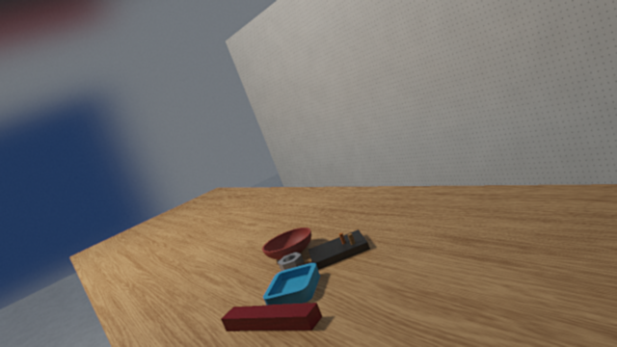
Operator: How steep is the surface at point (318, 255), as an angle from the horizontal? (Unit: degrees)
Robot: 1
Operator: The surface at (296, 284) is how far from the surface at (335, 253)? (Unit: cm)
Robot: 7.5
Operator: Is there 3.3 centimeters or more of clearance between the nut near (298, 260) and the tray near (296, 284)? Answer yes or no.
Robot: no
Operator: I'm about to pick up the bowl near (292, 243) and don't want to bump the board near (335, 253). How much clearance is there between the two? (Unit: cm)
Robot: 1.0
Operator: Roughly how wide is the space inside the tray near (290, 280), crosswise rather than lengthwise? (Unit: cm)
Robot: 4.9
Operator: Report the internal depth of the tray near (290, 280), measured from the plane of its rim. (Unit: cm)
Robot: 1.1
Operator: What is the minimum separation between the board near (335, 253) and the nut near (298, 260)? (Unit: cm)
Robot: 1.1
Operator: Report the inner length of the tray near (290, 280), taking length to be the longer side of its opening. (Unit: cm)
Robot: 6.1
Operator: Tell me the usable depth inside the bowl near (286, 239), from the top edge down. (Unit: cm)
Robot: 2.4
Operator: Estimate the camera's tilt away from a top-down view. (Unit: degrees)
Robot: 80
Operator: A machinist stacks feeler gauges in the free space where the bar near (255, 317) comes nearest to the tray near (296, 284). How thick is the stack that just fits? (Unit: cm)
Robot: 1.5
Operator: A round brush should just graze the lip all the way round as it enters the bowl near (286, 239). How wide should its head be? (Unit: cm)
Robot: 7.8
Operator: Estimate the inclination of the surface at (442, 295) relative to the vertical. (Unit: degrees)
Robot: 90
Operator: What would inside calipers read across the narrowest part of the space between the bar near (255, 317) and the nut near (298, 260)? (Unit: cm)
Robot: 10.3
